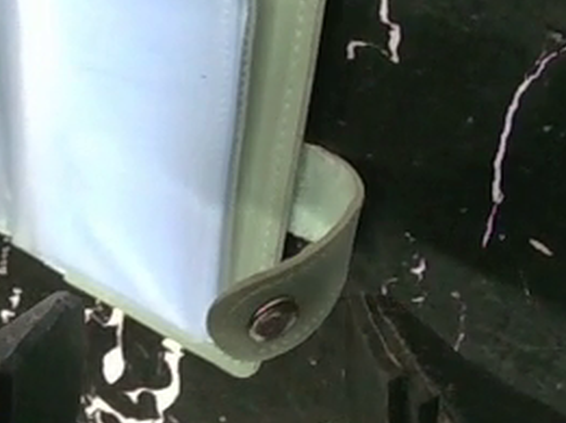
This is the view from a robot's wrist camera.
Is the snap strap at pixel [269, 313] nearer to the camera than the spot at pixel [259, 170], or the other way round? It looks like the snap strap at pixel [269, 313] is nearer.
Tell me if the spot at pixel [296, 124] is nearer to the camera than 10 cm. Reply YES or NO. NO.
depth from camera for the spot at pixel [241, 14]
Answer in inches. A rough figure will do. 6 in, roughly.
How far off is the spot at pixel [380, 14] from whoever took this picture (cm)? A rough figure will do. That's 15 cm.
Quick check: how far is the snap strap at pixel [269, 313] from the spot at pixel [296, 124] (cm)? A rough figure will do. About 4 cm apart.
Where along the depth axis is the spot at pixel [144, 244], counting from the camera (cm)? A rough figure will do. The camera is 20 cm from the spot at pixel [144, 244].
